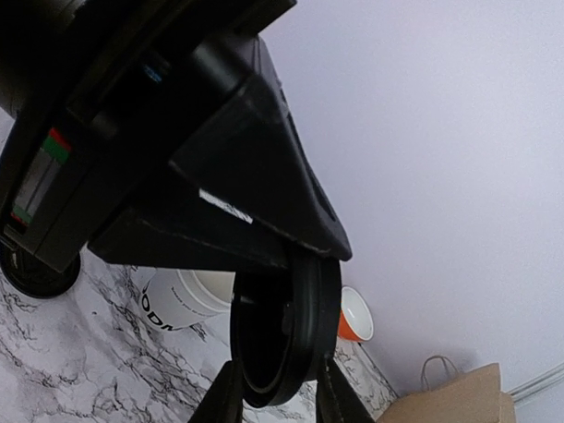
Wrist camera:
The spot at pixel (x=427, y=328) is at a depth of 61.2 cm.
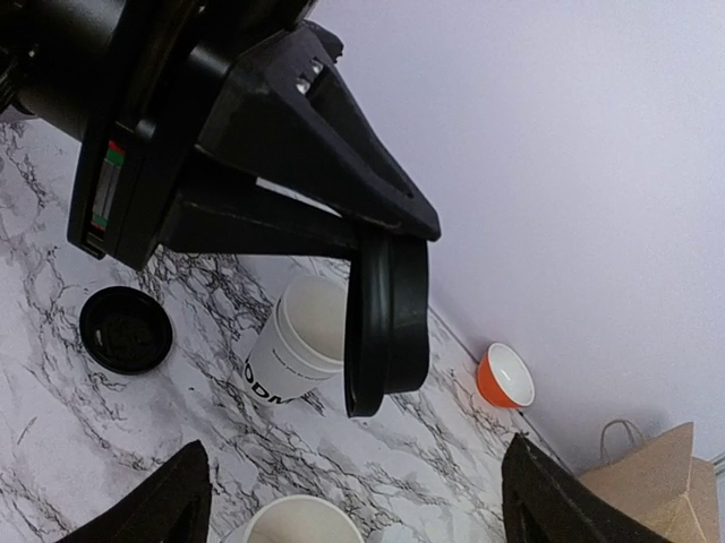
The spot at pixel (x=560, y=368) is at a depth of 59.3 cm.
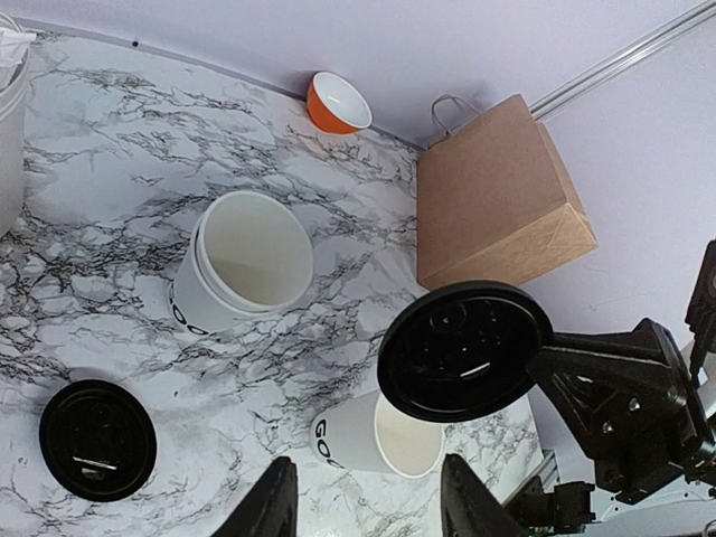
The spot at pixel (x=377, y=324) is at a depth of 48.5 cm.
